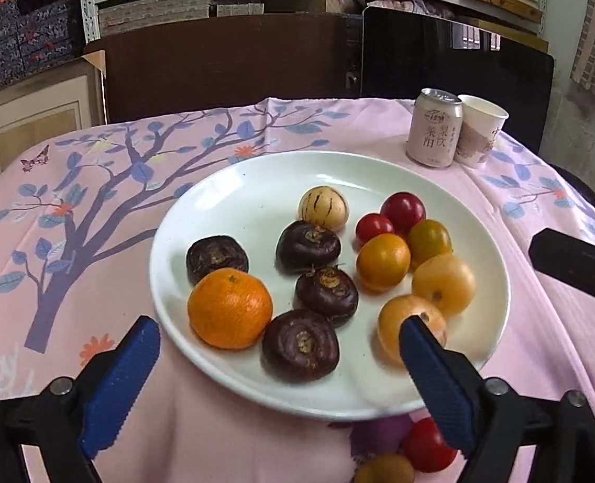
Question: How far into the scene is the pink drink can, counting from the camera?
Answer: 13.5 inches

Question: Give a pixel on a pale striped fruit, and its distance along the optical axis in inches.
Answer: <322, 208>, 9.6 inches

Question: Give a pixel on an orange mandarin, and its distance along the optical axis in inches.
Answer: <230, 308>, 6.3 inches

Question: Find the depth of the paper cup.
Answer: 13.4 inches

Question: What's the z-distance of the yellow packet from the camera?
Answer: Yellow packet not found

